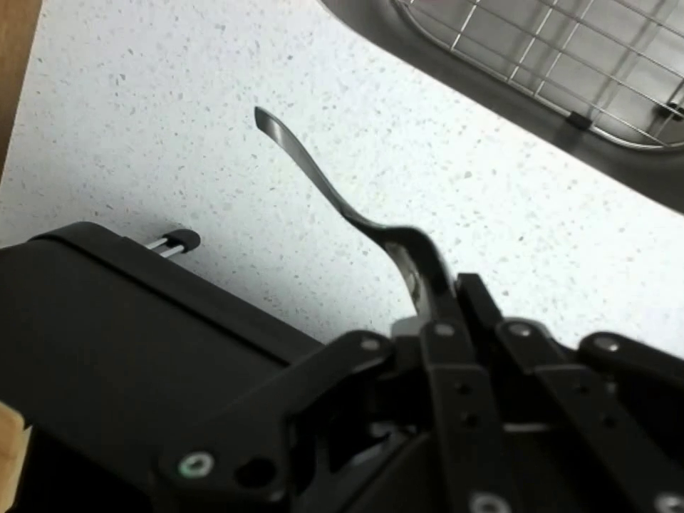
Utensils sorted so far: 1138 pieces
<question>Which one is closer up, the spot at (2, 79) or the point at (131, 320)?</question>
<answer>Should be the point at (131, 320).</answer>
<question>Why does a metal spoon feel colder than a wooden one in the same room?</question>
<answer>Metal conducts heat away from your hand faster than wood does.</answer>
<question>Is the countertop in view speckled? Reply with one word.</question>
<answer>Yes</answer>
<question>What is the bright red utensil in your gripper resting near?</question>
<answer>The utensil is silvery metal, not red.</answer>
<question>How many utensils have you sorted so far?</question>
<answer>I have sorted 1138 utensils so far.</answer>
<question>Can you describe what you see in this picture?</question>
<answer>A black gripper holds a curved metal utensil above a pale speckled counter, with a black object on the left and a metal sink containing a wire grid at the upper right.</answer>
